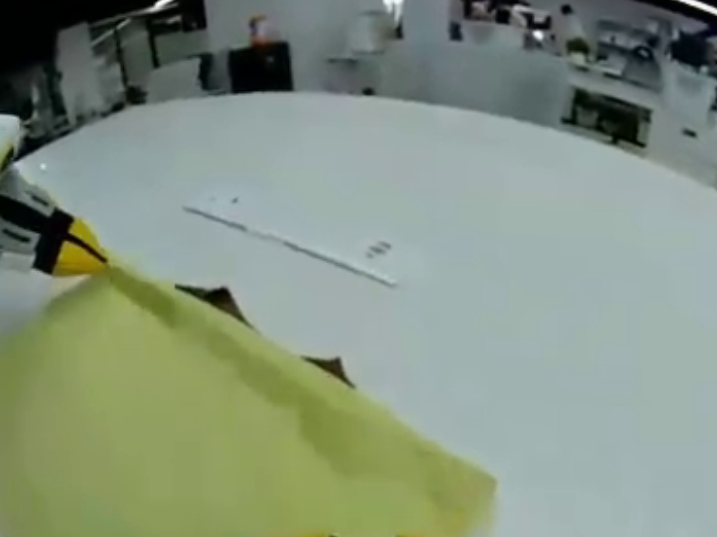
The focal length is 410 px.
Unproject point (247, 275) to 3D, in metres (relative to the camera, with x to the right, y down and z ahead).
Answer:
(-0.087, 0.004, 0.319)

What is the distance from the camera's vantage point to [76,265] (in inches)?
11.02

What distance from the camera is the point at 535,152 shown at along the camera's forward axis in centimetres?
56.8

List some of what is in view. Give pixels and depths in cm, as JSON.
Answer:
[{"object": "dark brown template", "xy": [218, 304], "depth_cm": 27.9}, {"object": "garment", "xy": [175, 452], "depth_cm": 17.8}]

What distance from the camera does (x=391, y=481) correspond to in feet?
0.541

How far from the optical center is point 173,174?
57.1 cm

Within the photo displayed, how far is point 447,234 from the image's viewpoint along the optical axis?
35.5 cm

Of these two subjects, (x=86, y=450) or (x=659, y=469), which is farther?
(x=86, y=450)

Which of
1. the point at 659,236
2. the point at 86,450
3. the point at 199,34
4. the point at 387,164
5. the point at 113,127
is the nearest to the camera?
the point at 86,450

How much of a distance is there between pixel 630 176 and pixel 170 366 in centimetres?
63.1

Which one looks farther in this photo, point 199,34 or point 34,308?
point 199,34

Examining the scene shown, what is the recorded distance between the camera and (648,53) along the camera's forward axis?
374.6 cm

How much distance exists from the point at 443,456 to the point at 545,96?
32.10 inches

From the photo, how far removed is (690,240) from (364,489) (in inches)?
17.52

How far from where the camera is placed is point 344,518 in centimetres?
15.0

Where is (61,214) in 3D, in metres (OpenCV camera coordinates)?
(-0.252, -0.059, 0.286)

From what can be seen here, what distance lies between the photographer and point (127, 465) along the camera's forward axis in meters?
0.168

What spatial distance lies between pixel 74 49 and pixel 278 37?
3.664 metres
